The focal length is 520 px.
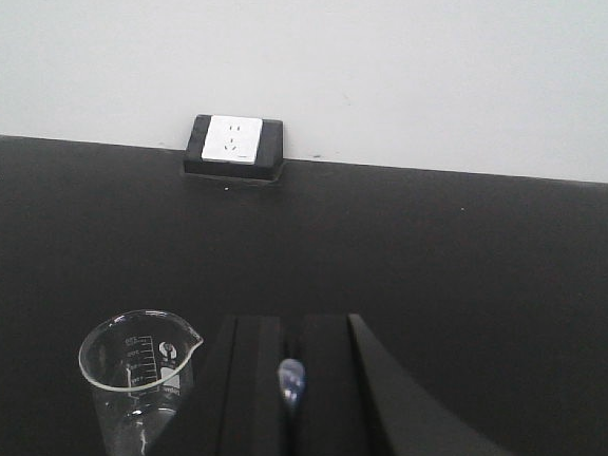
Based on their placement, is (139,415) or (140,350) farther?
(140,350)

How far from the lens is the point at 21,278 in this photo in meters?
0.565

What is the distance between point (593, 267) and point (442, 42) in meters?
0.367

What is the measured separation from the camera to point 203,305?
53.9 cm

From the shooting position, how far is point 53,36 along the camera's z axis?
826 millimetres

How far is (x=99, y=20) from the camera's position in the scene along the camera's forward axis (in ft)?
2.638

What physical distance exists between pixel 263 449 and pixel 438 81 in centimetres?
77.6

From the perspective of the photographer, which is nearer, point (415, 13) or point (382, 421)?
point (382, 421)

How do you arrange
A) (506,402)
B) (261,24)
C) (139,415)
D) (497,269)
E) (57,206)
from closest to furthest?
(139,415) → (506,402) → (497,269) → (57,206) → (261,24)

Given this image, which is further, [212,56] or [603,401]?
[212,56]

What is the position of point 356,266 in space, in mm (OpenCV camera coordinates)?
(61, 45, 608)

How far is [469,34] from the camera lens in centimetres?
74.3

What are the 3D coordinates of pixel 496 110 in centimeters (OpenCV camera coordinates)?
(28.9, -17.7, 79.0)

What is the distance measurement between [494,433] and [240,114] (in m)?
0.610

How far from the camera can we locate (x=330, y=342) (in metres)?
0.107

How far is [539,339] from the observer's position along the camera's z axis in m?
0.514

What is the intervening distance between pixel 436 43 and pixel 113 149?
55.2cm

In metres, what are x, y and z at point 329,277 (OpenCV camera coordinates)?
(0.029, 0.056, 0.588)

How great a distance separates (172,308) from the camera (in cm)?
53.2

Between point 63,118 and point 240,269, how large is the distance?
0.516 meters

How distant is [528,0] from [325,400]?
2.522ft

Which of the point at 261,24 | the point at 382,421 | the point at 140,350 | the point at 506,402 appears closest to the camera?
the point at 382,421

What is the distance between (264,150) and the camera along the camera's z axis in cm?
81.3
